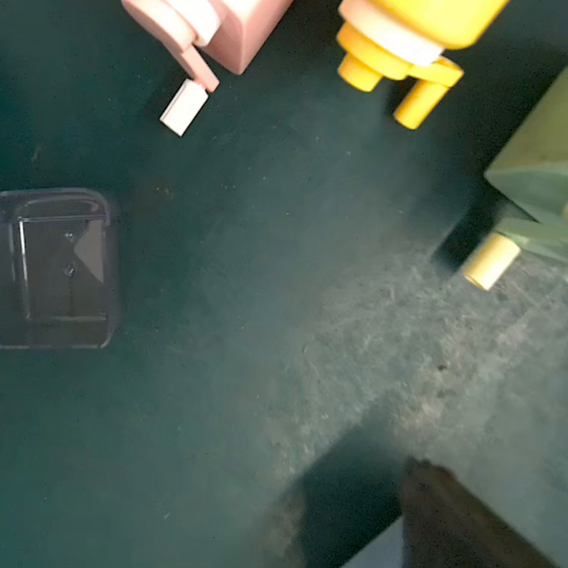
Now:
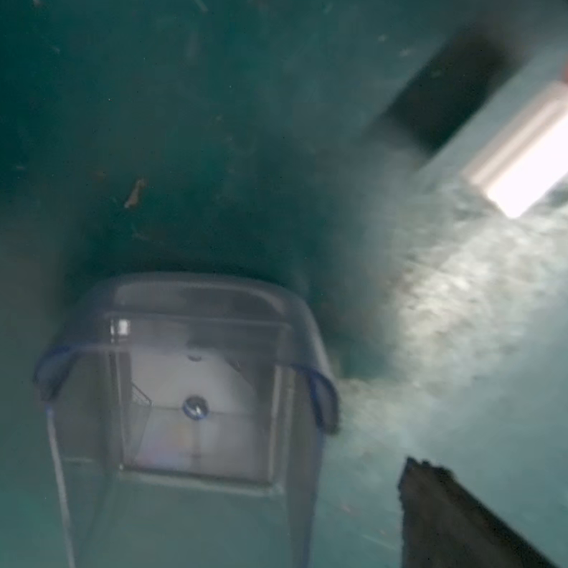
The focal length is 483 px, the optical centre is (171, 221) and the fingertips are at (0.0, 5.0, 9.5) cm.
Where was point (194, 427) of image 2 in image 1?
[69, 281]
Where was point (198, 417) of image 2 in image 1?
[70, 275]
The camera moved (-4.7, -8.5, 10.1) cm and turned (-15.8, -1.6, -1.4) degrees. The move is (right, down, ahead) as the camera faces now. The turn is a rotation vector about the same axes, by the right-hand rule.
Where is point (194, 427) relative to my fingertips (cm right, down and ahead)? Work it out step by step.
Match in image 1: (69, 281)
Lens distortion: small
Corrected for the turn = (69, 281) rotated by (15.8, 1.6, 1.4) degrees = (83, 145)
Parallax in y = 145 − 427 = -282 px
Pixels from centre = 145 − 221 = -76 px
Depth = (focal length × move down − pixels from centre × move ahead) / parallax = (483 × (-8.5) − (-76) × 10.1) / (-282) = (-4105.5 − (-767.6)) / (-282) = -3337.9 / (-282) = 11.8 cm
Right of the camera ≈ 0.6 cm
Down from the camera ≈ 4.7 cm
From the fingertips = (right, down, depth) − fingertips = (0.6, 4.7, 11.8) − (0.0, 5.0, 9.5) = (0.6, -0.3, 2.3) cm
If I closed now, would that point be between the fingertips? no
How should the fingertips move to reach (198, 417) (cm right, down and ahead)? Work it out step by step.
Match in image 1: (70, 275)
Lens distortion: small
Corrected for the turn = (70, 275) rotated by (15.8, 1.6, 1.4) degrees = (84, 139)
Parallax in y = 139 − 417 = -278 px
Pixels from centre = 139 − 221 = -82 px
Depth = (focal length × move down − pixels from centre × move ahead) / parallax = (483 × (-8.5) − (-82) × 10.1) / (-278) = (-4105.5 − (-828.2)) / (-278) = -3277.3 / (-278) = 11.8 cm
Right of the camera ≈ 0.7 cm
Down from the camera ≈ 4.5 cm
From the fingertips = (right, down, depth) − fingertips = (0.7, 4.5, 11.8) − (0.0, 5.0, 9.5) = (0.7, -0.5, 2.3) cm
If I closed now, would that point be between the fingertips? no
